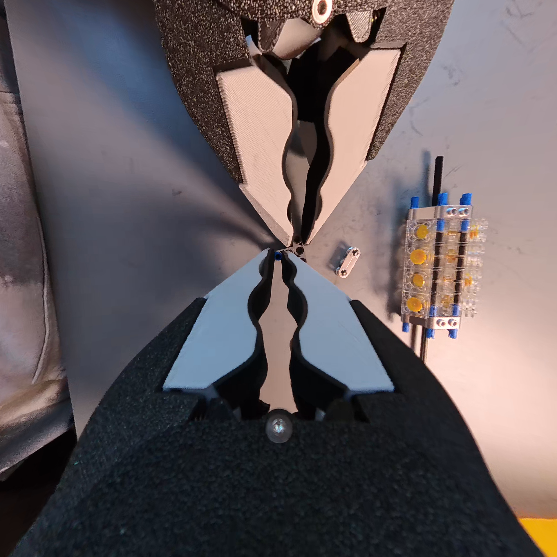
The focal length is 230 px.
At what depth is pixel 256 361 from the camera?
0.071m

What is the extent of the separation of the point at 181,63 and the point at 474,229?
0.180 metres

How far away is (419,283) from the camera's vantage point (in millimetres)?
155

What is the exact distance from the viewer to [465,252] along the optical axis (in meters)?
0.152

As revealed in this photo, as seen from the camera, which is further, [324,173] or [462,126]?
[462,126]

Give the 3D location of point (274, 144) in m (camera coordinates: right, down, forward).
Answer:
(-0.002, -0.056, 0.097)

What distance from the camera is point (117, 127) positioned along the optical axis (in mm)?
151

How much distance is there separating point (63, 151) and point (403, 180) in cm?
22.9

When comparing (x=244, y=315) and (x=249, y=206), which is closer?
(x=244, y=315)

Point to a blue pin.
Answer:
(277,256)

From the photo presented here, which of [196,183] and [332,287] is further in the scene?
[196,183]

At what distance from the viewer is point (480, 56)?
15.8cm

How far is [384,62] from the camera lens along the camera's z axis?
0.083m

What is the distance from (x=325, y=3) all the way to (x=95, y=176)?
161 millimetres

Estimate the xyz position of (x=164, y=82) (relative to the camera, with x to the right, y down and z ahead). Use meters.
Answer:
(-0.073, -0.125, 0.149)

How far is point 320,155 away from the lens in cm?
11.5

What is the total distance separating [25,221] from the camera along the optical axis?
137mm

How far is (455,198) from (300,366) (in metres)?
0.180
